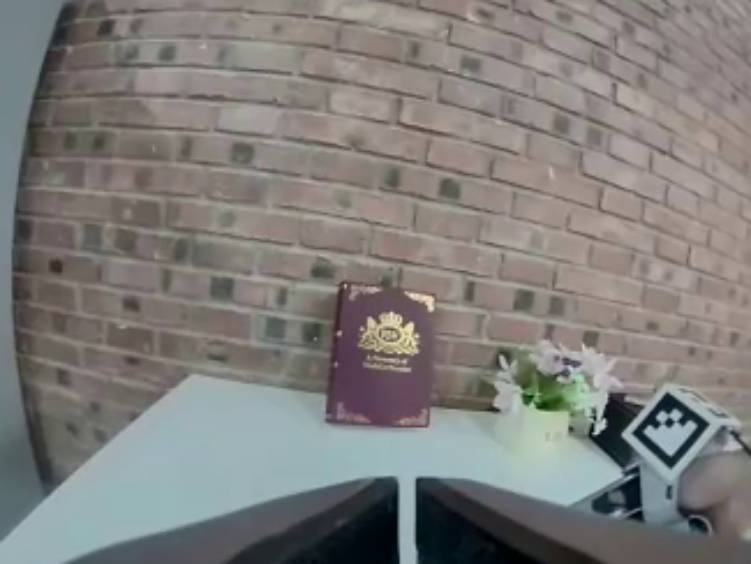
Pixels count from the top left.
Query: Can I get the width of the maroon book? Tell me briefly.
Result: 15.8 cm wide.
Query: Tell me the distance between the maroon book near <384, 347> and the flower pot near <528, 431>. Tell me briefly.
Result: About 26.3 cm apart.
